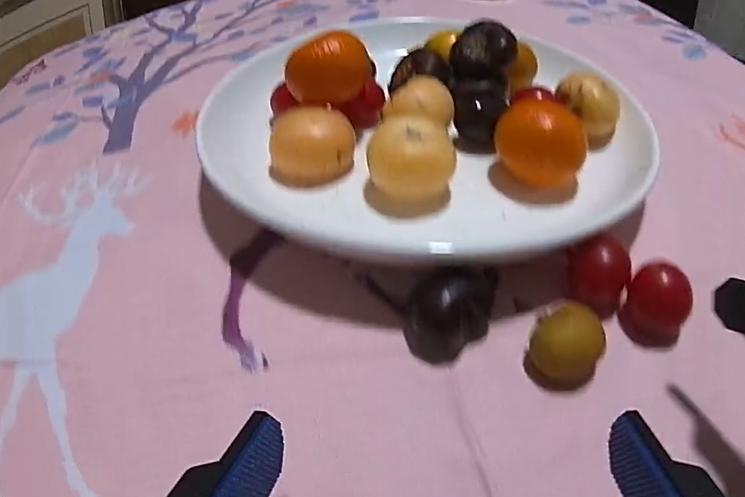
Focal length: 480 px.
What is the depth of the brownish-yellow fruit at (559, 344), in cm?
18.2
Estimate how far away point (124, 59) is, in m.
0.37
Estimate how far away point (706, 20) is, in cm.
142.3
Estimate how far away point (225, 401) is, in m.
0.16
